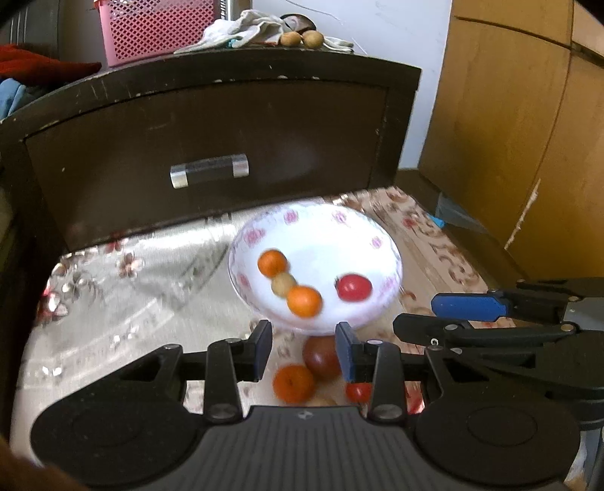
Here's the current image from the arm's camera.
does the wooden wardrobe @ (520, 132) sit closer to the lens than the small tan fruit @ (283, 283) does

No

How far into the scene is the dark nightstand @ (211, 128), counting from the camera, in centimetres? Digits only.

27.3

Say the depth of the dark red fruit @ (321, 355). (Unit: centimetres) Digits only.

22.0

